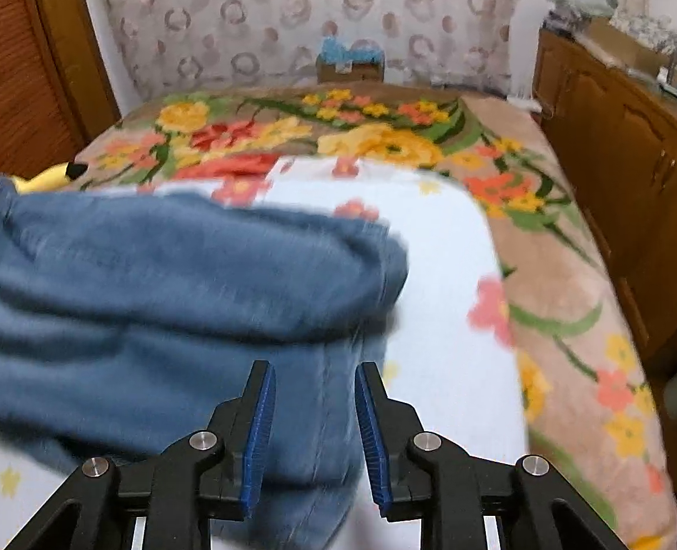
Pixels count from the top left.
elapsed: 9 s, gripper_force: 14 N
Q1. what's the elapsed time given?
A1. The elapsed time is 9 s.

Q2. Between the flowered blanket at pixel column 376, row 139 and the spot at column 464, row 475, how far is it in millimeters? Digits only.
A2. 939

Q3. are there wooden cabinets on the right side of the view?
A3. Yes, there are brown wooden cabinets along the right side.

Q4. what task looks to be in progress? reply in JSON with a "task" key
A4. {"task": "folding a denim garment"}

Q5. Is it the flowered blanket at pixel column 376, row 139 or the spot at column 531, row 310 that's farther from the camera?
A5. flowered blanket at pixel column 376, row 139

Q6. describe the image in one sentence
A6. A two-fingered black gripper is over a folded piece of blue denim on a white flower-print surface, with a floral cover behind it and wooden cabinets to the right.

